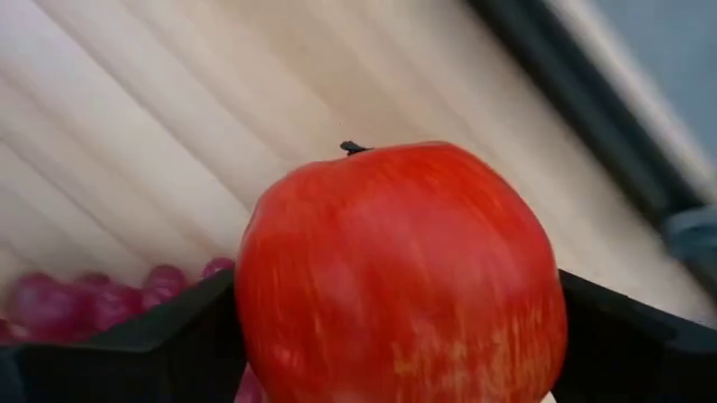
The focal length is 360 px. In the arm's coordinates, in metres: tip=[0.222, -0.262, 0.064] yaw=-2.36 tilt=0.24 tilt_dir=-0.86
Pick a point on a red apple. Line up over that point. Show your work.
Red apple: pixel (398, 274)
Going straight down, the gripper lands at: (391, 264)
Gap right in the picture ≈ -0.003 m
Gap up in the picture ≈ 0.010 m, after correcting for the viewing angle (in raw pixels, the point is below the landing spot)
Picture right, in the arm's axes = (cos(yaw), sin(yaw)) = (cos(-2.36), sin(-2.36)) = (-0.710, -0.704)
Picture up, in the arm's axes = (-sin(yaw), cos(yaw)) = (0.704, -0.710)
Move = gap right × picture right + gap up × picture up = -0.003 × (-0.710, -0.704) + 0.010 × (0.704, -0.710) = (0.009, -0.005) m
Target = tip + move = (0.222, -0.262) + (0.009, -0.005) = (0.231, -0.267) m
Length of the move = √(0.009² + (-0.005)²) = 0.010 m
Lined up before moving (within 0.02 m)? 0.010 < 0.02, so yes
